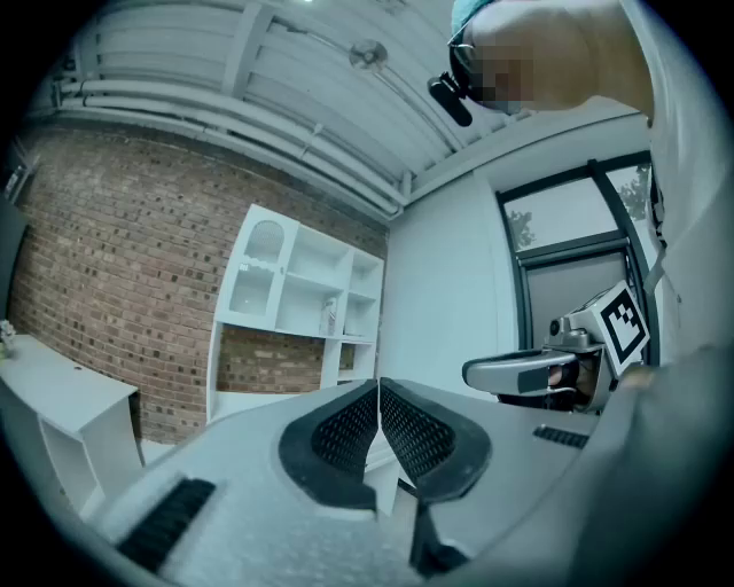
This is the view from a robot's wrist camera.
Operator: What's the distance to pixel column 429, row 351 from the camera position? I need it in meters. Answer in a sentence.
Robot: Pixel column 429, row 351 is at a depth of 1.20 m.
Operator: If you measured from the camera, how much farther would pixel column 382, row 244 be than pixel column 479, row 319? I need it in meters. Answer in a sentence.
Robot: The offset in depth of pixel column 382, row 244 relative to pixel column 479, row 319 is 0.86 m.
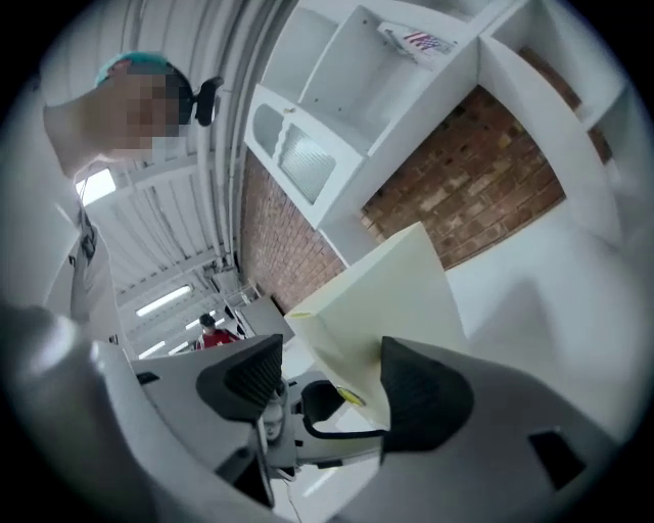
Operator: What's the distance to pixel column 436, row 180 from the camera position? I need it in meters. Answer in a sentence.
Robot: Pixel column 436, row 180 is at a depth of 0.47 m.
Operator: If you measured from the camera, how much farther would pixel column 194, row 268 be than pixel column 465, row 240? I need it in meters. Answer in a sentence.
Robot: The offset in depth of pixel column 194, row 268 relative to pixel column 465, row 240 is 1.90 m.
